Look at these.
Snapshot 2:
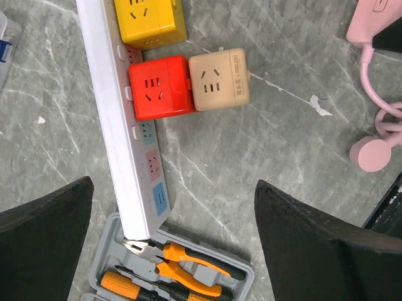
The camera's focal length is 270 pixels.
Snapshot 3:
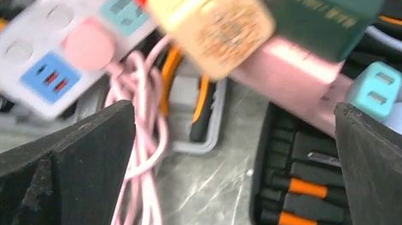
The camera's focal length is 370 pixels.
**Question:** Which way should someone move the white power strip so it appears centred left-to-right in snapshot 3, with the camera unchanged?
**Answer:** Right.

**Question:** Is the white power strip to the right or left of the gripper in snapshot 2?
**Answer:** Left.

